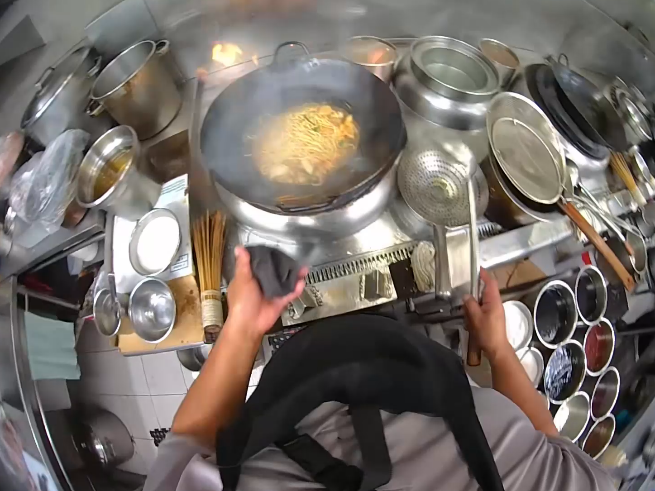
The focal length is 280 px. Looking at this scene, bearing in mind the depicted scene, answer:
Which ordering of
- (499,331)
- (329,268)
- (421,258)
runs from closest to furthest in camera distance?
(499,331), (421,258), (329,268)

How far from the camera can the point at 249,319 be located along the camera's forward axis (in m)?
0.38

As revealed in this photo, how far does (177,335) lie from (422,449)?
59.9 centimetres

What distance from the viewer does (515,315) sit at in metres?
0.52

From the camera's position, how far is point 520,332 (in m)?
0.50

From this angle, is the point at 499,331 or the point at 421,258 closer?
the point at 499,331

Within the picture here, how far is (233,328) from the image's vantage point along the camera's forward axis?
36.7cm

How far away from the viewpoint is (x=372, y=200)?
64.3cm

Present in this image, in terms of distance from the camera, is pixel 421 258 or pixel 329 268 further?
pixel 329 268

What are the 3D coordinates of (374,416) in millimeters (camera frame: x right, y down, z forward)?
(36, 137, 189)

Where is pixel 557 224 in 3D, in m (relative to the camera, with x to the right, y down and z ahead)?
(0.671, -0.058, 0.604)

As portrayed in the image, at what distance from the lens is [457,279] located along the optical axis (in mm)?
558

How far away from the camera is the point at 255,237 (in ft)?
2.29

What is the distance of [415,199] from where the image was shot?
0.66 meters

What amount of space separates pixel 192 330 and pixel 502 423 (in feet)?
2.04

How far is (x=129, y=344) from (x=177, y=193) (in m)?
0.43

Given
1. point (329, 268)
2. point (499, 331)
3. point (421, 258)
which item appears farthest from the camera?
point (329, 268)

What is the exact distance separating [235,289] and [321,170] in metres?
0.33

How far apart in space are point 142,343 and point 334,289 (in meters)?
0.52

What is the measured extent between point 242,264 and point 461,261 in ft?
1.50

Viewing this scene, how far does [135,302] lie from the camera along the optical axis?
0.55m

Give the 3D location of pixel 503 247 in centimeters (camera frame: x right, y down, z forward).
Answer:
(46.1, 0.8, 62.3)
